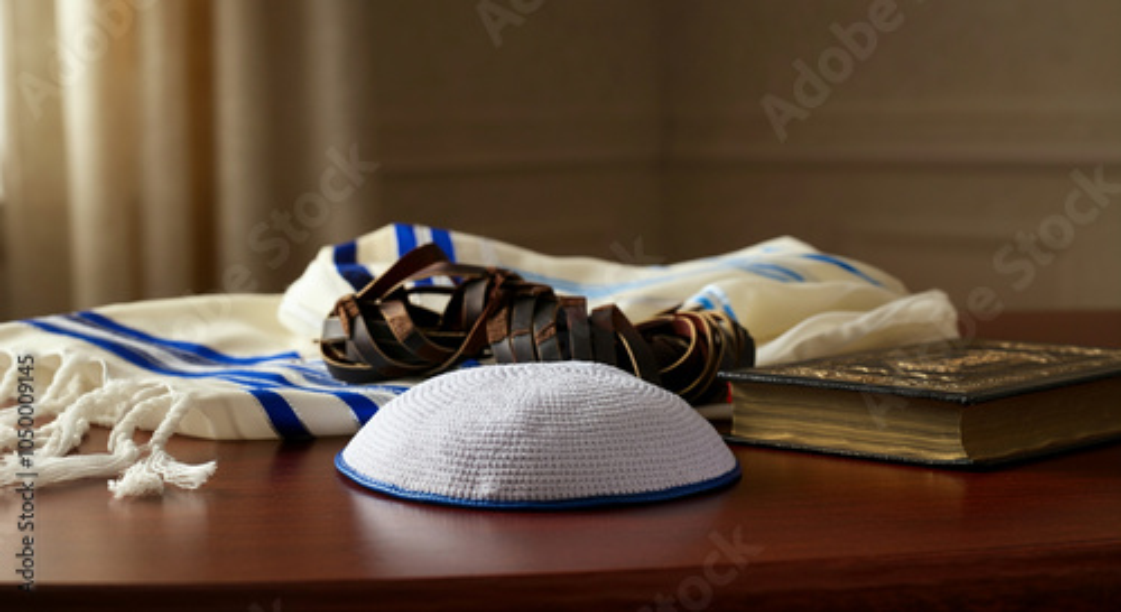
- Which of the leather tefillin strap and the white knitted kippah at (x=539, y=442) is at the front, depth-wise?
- The white knitted kippah
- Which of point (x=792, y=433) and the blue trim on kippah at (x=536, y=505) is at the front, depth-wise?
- The blue trim on kippah at (x=536, y=505)
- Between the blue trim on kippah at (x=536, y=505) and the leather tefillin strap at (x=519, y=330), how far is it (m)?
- 0.218 m
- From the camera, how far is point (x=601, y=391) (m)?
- 0.941 m
